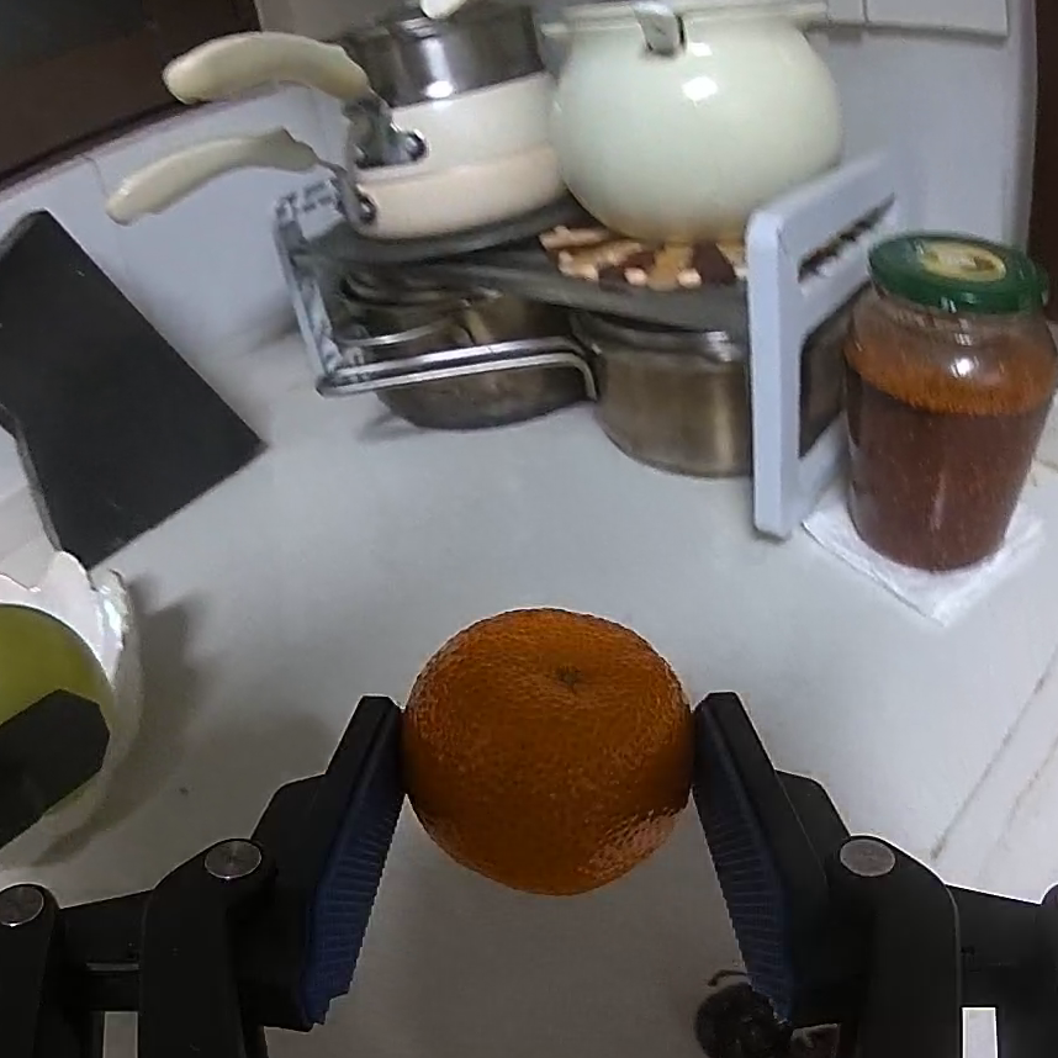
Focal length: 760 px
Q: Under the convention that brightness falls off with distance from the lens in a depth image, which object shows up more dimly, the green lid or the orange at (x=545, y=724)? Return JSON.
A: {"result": "the green lid"}
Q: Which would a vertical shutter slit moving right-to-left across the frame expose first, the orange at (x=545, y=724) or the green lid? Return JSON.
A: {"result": "the green lid"}
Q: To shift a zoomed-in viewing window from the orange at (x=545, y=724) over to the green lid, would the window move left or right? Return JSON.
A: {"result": "right"}
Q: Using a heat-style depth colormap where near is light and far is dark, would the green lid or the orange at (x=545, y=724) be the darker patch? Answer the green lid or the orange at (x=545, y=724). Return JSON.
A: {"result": "the green lid"}
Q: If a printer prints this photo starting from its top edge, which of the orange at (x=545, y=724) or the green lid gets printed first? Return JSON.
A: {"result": "the green lid"}
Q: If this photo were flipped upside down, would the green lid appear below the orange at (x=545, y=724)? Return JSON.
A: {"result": "yes"}
